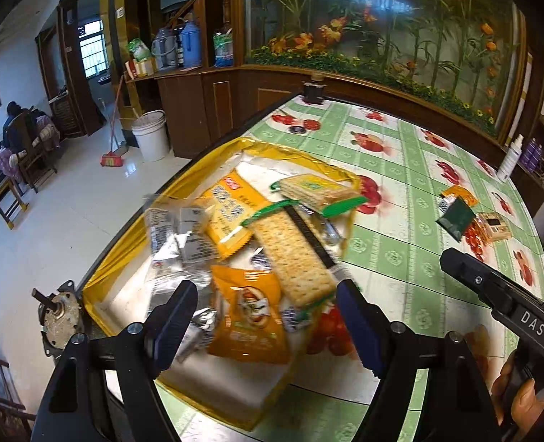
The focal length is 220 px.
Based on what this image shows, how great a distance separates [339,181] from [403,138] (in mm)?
330

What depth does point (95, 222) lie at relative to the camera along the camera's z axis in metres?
1.230

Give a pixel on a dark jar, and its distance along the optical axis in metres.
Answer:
(313, 92), 0.539 metres

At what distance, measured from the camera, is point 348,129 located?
0.450 metres

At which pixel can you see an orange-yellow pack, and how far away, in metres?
(229,207), 0.227 metres

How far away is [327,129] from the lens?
17.29 inches

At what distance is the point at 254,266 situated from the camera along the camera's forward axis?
0.674 feet

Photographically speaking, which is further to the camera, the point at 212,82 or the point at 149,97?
the point at 149,97

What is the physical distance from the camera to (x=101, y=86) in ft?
7.543

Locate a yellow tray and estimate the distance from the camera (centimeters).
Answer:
(122, 255), 18.1 centimeters

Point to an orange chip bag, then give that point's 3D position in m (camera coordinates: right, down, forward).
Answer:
(250, 311), at (-0.016, 0.070, 0.160)

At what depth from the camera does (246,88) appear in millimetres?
1257

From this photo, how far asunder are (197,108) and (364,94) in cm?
106.8

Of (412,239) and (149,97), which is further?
(149,97)

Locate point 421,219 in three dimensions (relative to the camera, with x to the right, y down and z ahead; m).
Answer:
(0.218, -0.003, 0.269)

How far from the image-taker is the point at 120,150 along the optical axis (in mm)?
1811

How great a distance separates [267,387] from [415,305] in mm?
168

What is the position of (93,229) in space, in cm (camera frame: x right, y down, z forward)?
(-125.7, 5.8, 118.6)

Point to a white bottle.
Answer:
(511, 159)

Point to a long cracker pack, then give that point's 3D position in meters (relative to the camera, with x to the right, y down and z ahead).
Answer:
(291, 257), at (0.015, 0.028, 0.164)

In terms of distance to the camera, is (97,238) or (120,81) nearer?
(97,238)

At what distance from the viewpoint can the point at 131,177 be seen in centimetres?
156.1

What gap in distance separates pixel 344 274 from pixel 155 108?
2146mm
